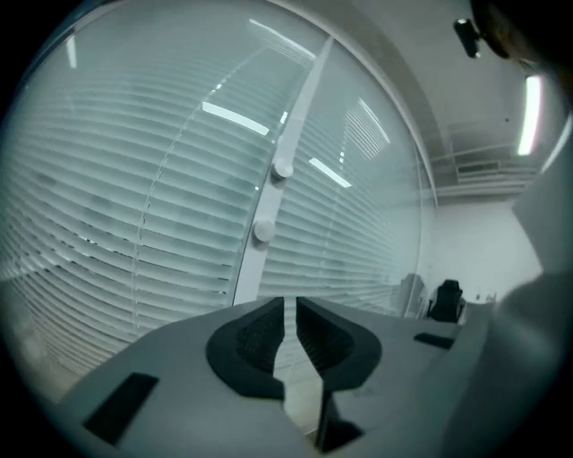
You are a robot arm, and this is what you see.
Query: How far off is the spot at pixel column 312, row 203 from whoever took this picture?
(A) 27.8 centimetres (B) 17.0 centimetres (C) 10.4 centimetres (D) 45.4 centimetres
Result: A
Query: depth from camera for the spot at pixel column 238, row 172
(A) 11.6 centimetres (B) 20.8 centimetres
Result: B
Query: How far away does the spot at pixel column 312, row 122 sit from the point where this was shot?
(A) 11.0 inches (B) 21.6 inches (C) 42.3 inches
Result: A
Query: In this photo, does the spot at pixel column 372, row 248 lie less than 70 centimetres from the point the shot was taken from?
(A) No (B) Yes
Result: B
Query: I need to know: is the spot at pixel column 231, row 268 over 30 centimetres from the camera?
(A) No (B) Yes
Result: A
